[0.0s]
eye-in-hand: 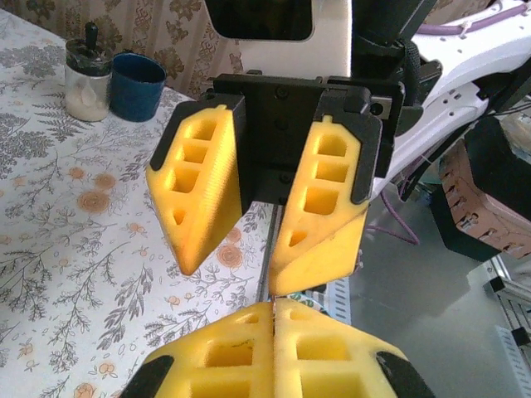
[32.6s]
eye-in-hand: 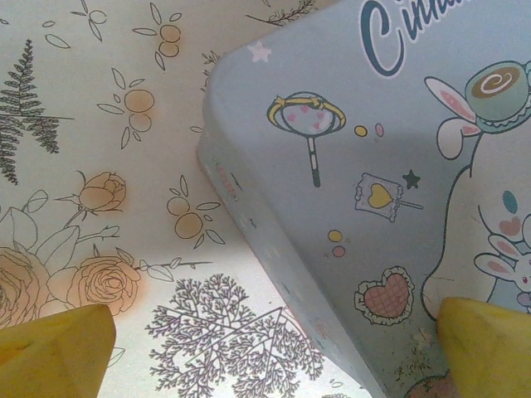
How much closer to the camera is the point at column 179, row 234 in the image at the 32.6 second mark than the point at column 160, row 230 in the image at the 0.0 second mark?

30.8 cm.

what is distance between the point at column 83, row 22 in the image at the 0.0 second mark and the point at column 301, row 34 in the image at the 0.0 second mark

75.0 cm.

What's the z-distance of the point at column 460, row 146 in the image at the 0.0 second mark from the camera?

76.1 cm.

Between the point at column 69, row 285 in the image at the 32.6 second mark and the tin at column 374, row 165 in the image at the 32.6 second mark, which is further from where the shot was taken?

The point at column 69, row 285 in the image at the 32.6 second mark.

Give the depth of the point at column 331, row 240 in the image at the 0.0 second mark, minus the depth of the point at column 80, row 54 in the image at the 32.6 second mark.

-4.1 cm.

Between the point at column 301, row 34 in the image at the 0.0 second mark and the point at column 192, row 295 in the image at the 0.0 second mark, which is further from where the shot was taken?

The point at column 192, row 295 in the image at the 0.0 second mark.

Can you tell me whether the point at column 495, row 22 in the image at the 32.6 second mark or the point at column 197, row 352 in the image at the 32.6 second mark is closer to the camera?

The point at column 495, row 22 in the image at the 32.6 second mark.

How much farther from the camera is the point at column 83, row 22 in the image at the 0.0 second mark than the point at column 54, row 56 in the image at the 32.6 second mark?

54.0 cm.

